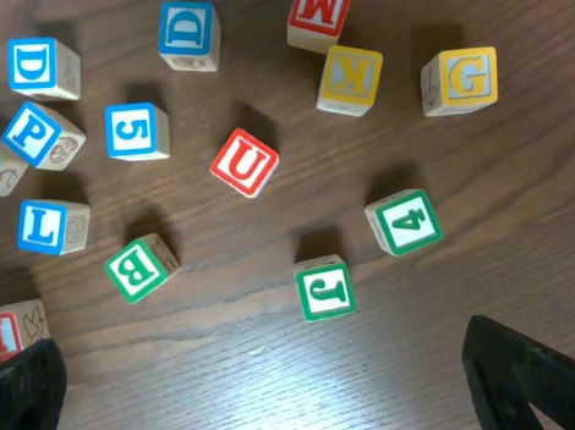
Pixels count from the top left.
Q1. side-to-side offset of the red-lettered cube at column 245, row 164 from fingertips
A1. 4 mm to the left

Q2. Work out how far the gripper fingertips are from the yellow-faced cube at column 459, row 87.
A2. Around 199 mm

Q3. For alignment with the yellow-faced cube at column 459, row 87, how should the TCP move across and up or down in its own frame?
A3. 114 mm to the right / 47 mm up

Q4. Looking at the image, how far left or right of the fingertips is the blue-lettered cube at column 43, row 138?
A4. 126 mm to the left

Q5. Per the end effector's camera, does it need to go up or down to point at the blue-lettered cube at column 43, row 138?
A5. Up

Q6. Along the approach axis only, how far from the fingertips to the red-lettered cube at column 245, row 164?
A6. Around 149 mm

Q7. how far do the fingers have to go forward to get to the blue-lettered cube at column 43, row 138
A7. Around 164 mm

